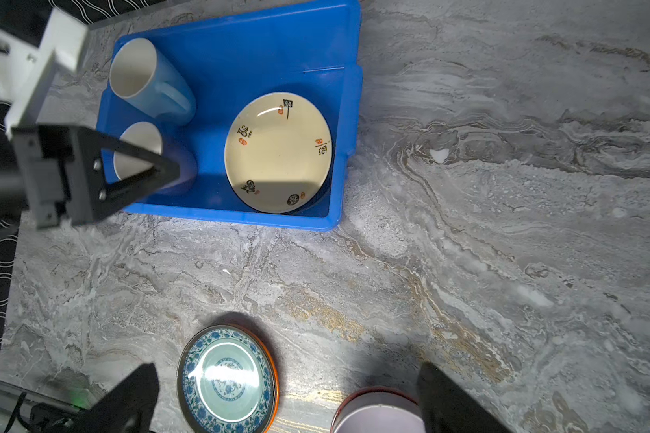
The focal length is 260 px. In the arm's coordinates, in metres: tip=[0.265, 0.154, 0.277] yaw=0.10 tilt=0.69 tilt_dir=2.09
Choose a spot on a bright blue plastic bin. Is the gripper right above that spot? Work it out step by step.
Bright blue plastic bin: pixel (285, 48)
Going straight down, the gripper lands at: (349, 300)
Offset right in the image ≈ -0.070 m
Offset up in the image ≈ 0.322 m
Image right, in the arm's axes = (cos(yaw), sin(yaw)) = (cos(0.10), sin(0.10)) = (0.995, 0.100)
Image up, in the arm's axes = (-sin(yaw), cos(yaw)) = (-0.100, 0.995)
Move = offset right × image right + offset up × image up = -0.070 × (0.995, 0.100) + 0.322 × (-0.100, 0.995) = (-0.102, 0.313) m
New position = tip + move = (0.265, 0.154) + (-0.102, 0.313) = (0.163, 0.467) m
Length of the move = √((-0.102)² + 0.313²) = 0.329 m
Lined up (within 0.02 m)? 0.329 ≥ 0.02, so no
